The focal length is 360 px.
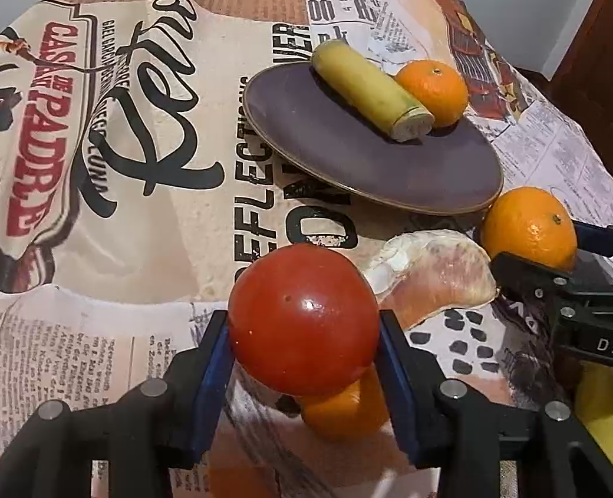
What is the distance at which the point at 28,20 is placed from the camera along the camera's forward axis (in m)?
0.220

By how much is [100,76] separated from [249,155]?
16.1 cm

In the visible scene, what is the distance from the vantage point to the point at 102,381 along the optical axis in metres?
0.130

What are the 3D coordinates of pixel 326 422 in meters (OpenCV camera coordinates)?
(0.007, 0.062, 0.119)

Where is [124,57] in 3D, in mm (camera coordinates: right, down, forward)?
(-152, -157, 243)

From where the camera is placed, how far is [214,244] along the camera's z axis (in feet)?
0.584

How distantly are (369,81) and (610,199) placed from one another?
11.68 inches

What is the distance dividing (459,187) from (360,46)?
209mm

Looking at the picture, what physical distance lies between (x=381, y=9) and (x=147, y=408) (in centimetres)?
48.3

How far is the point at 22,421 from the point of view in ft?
0.344

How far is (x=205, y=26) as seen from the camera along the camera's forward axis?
1.011 feet

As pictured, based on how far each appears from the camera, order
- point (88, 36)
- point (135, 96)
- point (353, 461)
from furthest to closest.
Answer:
1. point (88, 36)
2. point (135, 96)
3. point (353, 461)

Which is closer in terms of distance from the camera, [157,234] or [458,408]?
[458,408]

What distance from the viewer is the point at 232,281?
0.169 m

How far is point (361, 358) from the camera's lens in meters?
0.102

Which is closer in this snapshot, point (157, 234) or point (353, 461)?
point (353, 461)

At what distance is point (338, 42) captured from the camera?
0.873 ft

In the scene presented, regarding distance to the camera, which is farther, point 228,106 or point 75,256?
point 228,106

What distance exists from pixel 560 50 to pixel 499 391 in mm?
2316

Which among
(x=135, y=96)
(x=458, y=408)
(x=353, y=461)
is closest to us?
(x=458, y=408)

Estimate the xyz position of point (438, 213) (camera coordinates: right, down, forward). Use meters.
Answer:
(0.072, -0.019, 0.188)

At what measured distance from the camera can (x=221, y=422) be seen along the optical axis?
5.18 inches

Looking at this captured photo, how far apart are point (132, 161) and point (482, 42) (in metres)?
0.533
